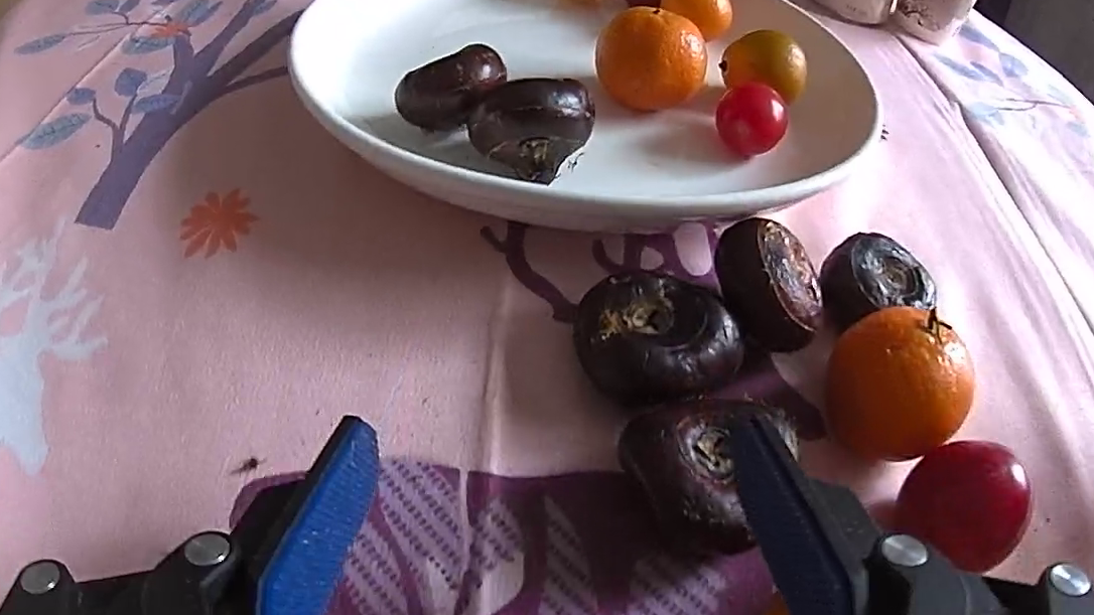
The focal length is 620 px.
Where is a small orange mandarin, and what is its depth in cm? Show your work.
Pixel: (650, 51)
Edge pixels: (595, 59), (707, 59)
Apparent size = 707 − 595 = 112 px
Physical size ≈ 4.5 cm
Depth = focal length × physical size / apparent size = 620 × 4.5 / 112 = 24.9 cm
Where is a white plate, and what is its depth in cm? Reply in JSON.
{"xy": [650, 169], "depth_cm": 22.6}
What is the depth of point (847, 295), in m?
0.18
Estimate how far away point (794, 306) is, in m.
0.16
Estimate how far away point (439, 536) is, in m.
0.14
